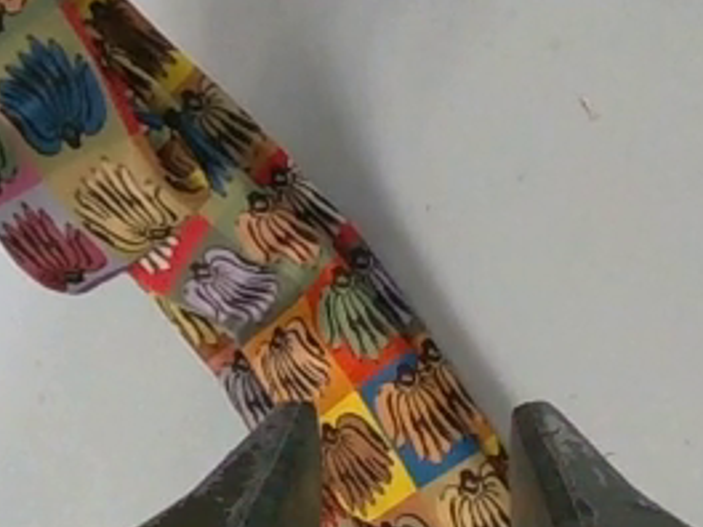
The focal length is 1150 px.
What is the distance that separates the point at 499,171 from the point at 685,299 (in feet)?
0.131

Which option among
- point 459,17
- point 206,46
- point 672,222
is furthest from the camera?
point 206,46

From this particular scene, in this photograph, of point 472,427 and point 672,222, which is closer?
point 672,222

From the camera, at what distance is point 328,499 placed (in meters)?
0.221

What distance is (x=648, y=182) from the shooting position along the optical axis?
18.2cm

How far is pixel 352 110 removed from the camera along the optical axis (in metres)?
0.218

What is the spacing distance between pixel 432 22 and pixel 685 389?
0.077 metres

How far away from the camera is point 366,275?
214mm

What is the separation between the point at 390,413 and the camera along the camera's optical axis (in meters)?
0.210

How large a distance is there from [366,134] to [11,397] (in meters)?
0.137

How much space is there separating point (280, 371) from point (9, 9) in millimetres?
82

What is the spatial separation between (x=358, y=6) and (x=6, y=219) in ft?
0.242

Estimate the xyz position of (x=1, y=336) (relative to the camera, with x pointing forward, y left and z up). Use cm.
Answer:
(30.0, 9.0, -1.9)

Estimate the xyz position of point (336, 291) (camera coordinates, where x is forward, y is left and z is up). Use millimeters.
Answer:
(215, 2, -5)

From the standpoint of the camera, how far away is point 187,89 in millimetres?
206

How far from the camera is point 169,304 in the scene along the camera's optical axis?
0.227m

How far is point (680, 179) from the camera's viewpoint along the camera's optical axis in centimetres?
17.8

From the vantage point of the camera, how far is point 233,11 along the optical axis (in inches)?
9.22

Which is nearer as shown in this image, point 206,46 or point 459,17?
point 459,17

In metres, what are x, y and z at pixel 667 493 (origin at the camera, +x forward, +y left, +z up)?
(0.187, -0.052, -0.038)

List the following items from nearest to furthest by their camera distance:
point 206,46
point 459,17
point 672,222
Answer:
point 672,222, point 459,17, point 206,46

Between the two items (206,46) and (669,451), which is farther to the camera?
(206,46)

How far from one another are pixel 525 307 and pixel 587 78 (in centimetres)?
4.1
